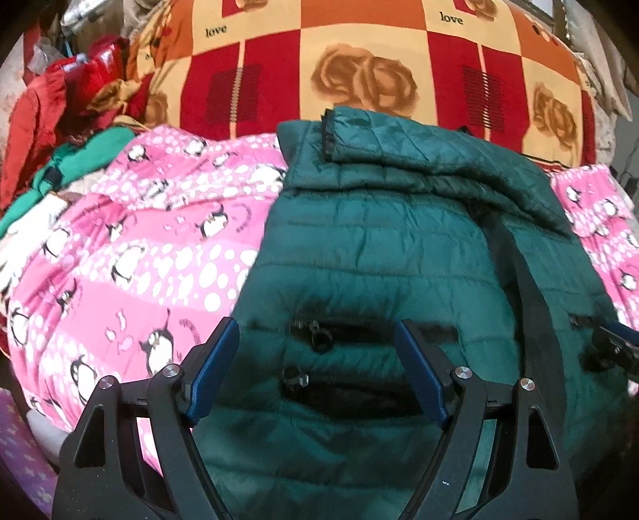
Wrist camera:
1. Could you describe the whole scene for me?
A dark green quilted garment with black zips lies spread out on pink fabric printed with penguins and white spots. Behind it is a red, orange and cream checked fabric with roses, and more cloth is piled on the left. Black gripper jaws with blue pads reach in from the bottom.
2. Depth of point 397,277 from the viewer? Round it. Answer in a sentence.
The camera sees point 397,277 at a depth of 17 cm.
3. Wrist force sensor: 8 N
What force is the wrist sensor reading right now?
8 N
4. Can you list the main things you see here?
A quilted green garment, a pink penguin-print cloth, a checked rose-print fabric, some other piled-up cloth and black gripper jaws with blue pads.
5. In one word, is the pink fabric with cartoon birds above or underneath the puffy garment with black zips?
Underneath
